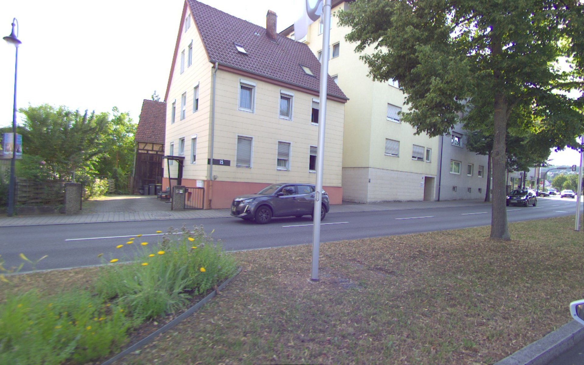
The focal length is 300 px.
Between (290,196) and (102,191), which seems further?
(102,191)

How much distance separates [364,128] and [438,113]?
55.5 ft

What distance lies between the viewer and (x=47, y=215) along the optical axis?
10.9 meters

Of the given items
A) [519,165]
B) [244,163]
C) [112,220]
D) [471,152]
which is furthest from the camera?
[519,165]

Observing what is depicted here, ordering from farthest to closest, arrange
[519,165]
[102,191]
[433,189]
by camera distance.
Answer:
[519,165] > [433,189] > [102,191]

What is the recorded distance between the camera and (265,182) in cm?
1687

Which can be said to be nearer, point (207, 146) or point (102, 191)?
point (207, 146)

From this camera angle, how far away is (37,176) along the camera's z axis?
1281 centimetres

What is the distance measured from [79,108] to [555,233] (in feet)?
69.5

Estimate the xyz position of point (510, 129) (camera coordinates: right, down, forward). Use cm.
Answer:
(657, -162, 909)

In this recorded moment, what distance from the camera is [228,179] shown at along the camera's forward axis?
51.2 feet

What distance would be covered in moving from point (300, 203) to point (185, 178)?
8.37 meters

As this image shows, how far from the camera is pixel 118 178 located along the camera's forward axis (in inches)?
1041

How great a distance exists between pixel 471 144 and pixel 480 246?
86.0 feet

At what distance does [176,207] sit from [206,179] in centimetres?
193

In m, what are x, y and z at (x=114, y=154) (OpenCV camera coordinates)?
(-19.75, -3.19, 32.88)

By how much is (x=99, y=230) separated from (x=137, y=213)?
3.79m

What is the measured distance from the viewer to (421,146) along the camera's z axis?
88.1 ft

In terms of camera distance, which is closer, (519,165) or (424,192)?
(424,192)

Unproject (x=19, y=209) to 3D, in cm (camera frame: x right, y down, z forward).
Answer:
(-1023, 88, 1115)

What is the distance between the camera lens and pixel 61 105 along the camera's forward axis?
15255 mm

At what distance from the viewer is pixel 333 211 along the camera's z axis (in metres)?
13.2

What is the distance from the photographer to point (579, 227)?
423 inches
